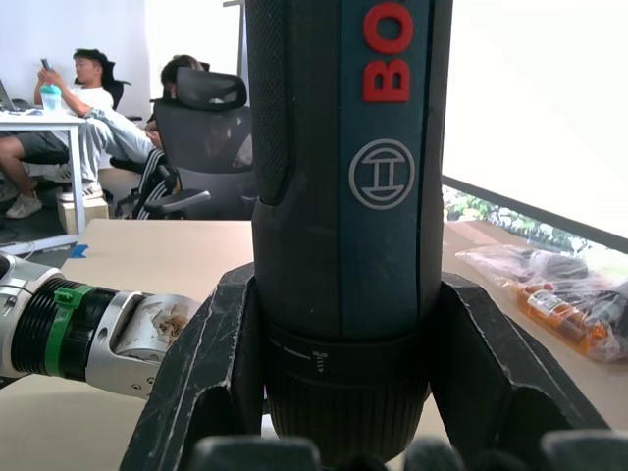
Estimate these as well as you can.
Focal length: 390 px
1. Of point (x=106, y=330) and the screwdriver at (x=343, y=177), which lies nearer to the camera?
The screwdriver at (x=343, y=177) is closer.
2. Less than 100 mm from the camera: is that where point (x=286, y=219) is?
Yes.
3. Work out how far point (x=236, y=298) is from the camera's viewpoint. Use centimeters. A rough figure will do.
Looks like 7 cm.
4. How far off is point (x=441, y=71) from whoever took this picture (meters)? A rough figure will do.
0.06 m, roughly.
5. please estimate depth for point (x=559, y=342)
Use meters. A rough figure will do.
It's 0.43 m away.
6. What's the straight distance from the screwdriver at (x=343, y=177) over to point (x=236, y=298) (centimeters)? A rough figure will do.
About 3 cm, straight-line.
